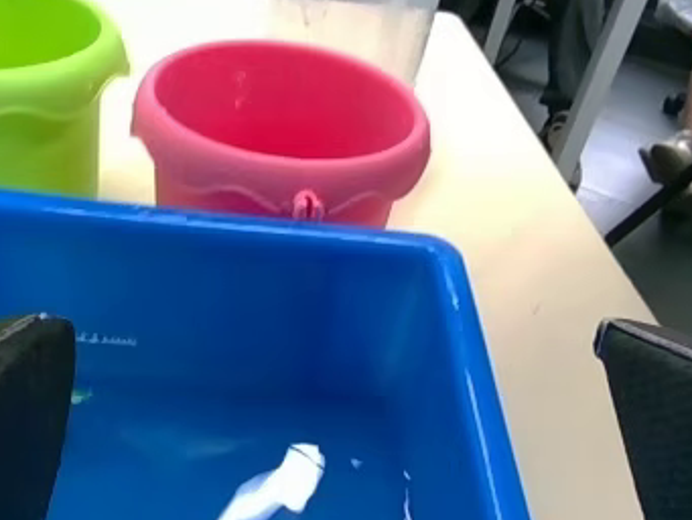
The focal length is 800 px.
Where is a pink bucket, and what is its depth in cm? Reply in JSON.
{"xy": [256, 126], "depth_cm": 34.2}
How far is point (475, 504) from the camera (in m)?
0.175
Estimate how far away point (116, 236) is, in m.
0.238
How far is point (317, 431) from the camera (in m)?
0.260
